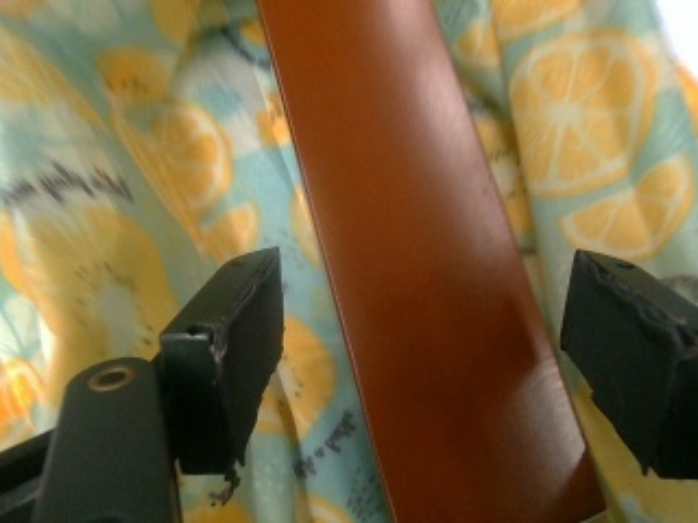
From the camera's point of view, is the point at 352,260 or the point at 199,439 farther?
the point at 352,260

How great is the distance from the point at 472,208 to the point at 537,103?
6.2 centimetres

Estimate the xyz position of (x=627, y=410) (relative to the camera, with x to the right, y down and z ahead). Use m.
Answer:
(0.045, 0.024, 0.073)

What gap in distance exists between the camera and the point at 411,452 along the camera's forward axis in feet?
0.34

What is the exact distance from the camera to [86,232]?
0.10 m

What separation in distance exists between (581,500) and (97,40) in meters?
0.17

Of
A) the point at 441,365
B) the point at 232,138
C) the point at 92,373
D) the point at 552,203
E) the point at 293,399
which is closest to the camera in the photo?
the point at 92,373

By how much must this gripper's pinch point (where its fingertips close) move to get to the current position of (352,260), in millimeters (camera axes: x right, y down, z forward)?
(-15, -9, -15)

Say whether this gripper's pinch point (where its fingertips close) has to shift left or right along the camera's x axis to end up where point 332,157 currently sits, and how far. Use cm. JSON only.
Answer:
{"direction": "left", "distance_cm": 1.9}

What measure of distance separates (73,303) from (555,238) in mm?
115

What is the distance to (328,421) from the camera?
0.512 feet

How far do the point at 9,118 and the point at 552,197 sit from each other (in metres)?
0.13

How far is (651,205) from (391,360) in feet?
0.25

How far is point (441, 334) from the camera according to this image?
0.09m

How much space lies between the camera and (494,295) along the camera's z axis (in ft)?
0.31

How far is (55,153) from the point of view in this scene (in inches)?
3.94

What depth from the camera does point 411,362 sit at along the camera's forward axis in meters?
0.09

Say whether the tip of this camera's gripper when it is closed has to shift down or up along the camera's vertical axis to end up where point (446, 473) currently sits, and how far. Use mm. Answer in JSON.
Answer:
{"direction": "down", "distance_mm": 39}

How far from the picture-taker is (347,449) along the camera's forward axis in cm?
15.4

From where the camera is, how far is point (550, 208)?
130 millimetres

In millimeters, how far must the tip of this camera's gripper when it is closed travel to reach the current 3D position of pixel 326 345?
59

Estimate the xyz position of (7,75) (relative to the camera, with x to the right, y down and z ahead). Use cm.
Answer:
(-6.8, -3.7, 9.8)

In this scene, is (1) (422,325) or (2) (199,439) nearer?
(2) (199,439)

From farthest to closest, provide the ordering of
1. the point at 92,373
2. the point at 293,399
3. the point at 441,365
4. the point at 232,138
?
the point at 232,138
the point at 293,399
the point at 441,365
the point at 92,373

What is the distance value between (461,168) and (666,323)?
0.05 meters

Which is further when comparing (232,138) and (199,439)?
(232,138)

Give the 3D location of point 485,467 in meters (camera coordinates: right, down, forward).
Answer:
(0.031, 0.046, 0.104)
